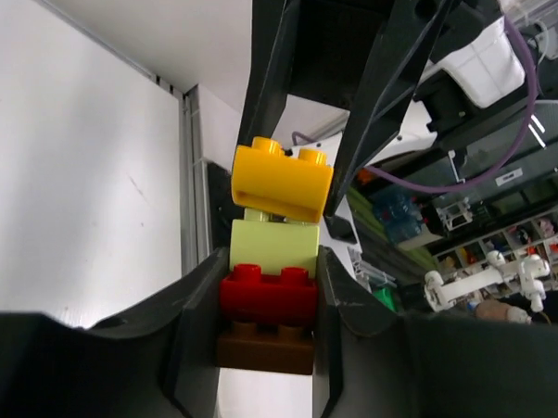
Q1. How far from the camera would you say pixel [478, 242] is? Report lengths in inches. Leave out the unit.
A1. 200

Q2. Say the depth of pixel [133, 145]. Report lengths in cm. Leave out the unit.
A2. 51

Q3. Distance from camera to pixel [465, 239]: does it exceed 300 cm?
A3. Yep.

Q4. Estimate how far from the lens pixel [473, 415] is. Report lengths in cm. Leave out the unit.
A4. 3

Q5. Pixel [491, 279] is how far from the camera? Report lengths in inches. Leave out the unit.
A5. 40

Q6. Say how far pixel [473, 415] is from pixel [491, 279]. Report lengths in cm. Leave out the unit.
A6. 118

